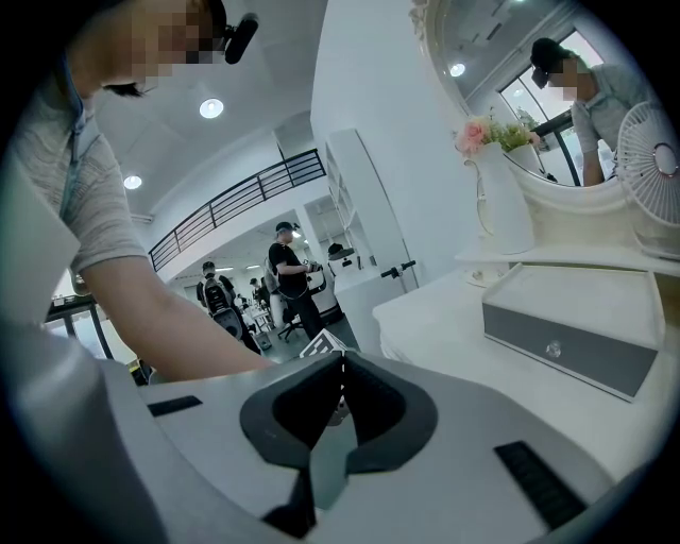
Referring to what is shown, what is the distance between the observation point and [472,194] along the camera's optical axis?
401 mm

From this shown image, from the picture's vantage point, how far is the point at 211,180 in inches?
125.41

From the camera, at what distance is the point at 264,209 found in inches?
130.04

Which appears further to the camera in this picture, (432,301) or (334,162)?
(334,162)

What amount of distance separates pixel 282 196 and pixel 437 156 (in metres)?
3.557

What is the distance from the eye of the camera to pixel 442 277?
1.845 feet

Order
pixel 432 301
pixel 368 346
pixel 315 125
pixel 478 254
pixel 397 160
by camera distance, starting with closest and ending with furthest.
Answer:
pixel 478 254
pixel 432 301
pixel 397 160
pixel 368 346
pixel 315 125

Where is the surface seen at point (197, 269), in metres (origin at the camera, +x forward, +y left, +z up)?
(3.699, 4.242, 0.046)

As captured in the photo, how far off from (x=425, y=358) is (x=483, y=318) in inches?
4.71

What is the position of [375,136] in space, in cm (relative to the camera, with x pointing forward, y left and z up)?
(82.8, -20.4, 85.0)

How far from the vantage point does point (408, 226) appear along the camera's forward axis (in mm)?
966

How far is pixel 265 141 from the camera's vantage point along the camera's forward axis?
10.606ft

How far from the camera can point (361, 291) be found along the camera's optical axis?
114.5cm

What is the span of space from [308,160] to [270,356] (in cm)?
413.2

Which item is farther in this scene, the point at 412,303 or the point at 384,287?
the point at 384,287

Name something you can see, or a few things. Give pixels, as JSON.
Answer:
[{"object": "white vase", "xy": [498, 211]}]

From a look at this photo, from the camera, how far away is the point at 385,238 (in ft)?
3.638

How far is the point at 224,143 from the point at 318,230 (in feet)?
11.608
